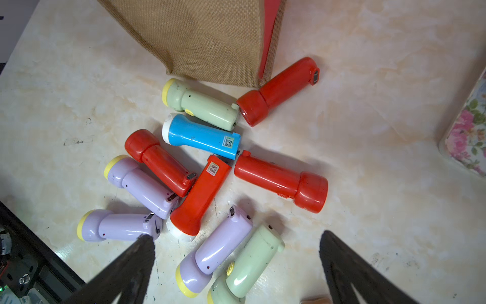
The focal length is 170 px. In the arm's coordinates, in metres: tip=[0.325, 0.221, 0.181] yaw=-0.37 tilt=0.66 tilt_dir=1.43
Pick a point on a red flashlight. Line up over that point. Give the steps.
Red flashlight: at (304, 186)
Where the gripper would land: (257, 202)
Error right in the image ≈ 0.062 m
Error up in the image ≈ 0.025 m
Image right, in the arm's axes = (cos(yaw), sin(yaw)) = (cos(-0.37), sin(-0.37)) = (0.932, -0.362)
Image up, in the arm's axes = (-sin(yaw), cos(yaw)) = (0.362, 0.932)
Move = error right · image right + error up · image up = 0.062 · (0.932, -0.362) + 0.025 · (0.362, 0.932) = (0.067, 0.001) m
New position = tip + move = (0.325, 0.221) + (0.067, 0.001) = (0.392, 0.222) m
Length of the move = √(0.067² + 0.001²) = 0.067 m
Lined up before moving (within 0.02 m)? 0.067 ≥ 0.02, so no
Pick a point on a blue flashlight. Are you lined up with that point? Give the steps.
Blue flashlight: at (183, 132)
Where the gripper would land: (257, 202)
Error right in the image ≈ -0.105 m
Error up in the image ≈ 0.097 m
Image right, in the arm's axes = (cos(yaw), sin(yaw)) = (cos(-0.37), sin(-0.37)) = (0.932, -0.362)
Image up, in the arm's axes = (-sin(yaw), cos(yaw)) = (0.362, 0.932)
Move = error right · image right + error up · image up = -0.105 · (0.932, -0.362) + 0.097 · (0.362, 0.932) = (-0.063, 0.128) m
New position = tip + move = (0.325, 0.221) + (-0.063, 0.128) = (0.262, 0.349) m
Length of the move = √((-0.063)² + 0.128²) = 0.143 m
Lined up (within 0.02 m)? 0.143 ≥ 0.02, so no
